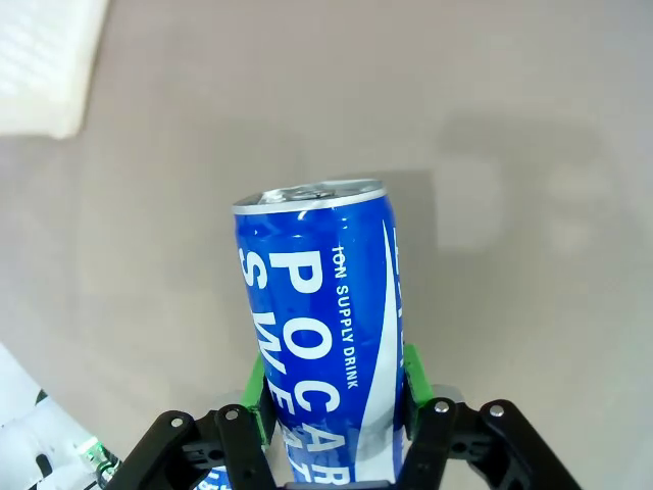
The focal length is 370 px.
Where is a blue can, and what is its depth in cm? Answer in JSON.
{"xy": [318, 252], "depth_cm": 9.3}
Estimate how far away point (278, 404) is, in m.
0.116
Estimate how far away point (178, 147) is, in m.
0.199
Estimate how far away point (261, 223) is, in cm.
9.5
